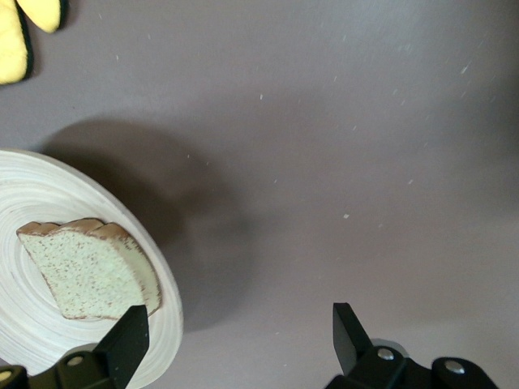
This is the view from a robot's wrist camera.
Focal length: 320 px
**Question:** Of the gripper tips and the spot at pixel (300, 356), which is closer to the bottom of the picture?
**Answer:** The spot at pixel (300, 356) is closer to the bottom edge than the gripper tips.

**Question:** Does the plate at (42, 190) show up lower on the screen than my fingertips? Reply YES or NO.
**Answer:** NO.

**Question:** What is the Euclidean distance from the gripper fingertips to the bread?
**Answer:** Around 7.7in, I'd say.

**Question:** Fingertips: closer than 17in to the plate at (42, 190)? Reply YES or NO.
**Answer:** YES

